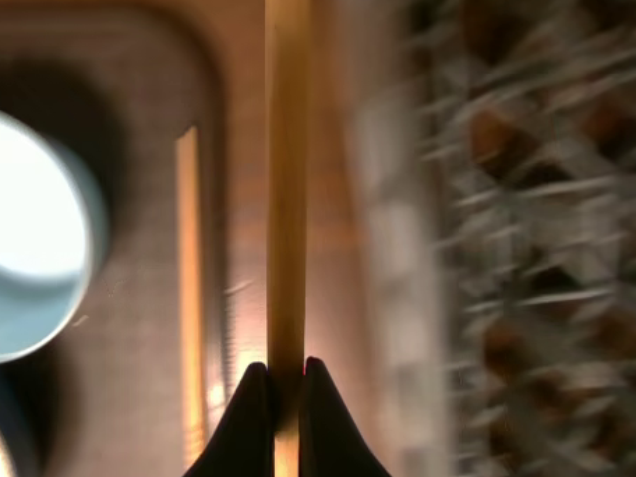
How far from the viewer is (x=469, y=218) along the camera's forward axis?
0.235 metres

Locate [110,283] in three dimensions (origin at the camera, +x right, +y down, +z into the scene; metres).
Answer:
(-0.119, 0.026, 0.250)

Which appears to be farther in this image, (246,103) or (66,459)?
(66,459)

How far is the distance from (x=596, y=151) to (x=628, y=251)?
5.3cm

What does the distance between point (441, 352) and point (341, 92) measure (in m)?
0.147

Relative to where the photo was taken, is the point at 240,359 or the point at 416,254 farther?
the point at 240,359

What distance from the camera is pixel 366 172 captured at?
0.793 feet

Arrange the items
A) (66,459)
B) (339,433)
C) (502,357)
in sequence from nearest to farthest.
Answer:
(339,433) → (502,357) → (66,459)

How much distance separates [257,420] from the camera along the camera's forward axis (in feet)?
0.219

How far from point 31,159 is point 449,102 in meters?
0.216

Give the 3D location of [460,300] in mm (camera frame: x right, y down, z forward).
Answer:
(74, 32, 244)

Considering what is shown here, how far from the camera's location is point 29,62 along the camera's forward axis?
0.225 m

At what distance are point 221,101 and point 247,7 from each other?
1.89 inches

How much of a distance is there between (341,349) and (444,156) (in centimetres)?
11.9

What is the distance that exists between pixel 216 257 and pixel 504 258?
15.1 centimetres

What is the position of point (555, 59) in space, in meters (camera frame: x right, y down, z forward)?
(0.114, -0.086, 0.227)

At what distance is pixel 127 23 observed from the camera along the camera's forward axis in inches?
8.76

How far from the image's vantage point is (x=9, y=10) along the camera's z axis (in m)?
0.220

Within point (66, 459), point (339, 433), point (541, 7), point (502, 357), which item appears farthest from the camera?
point (66, 459)

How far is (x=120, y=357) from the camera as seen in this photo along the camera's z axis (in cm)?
25.9

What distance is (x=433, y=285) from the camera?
243 millimetres

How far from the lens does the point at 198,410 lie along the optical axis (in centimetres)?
26.7

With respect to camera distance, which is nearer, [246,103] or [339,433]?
[339,433]
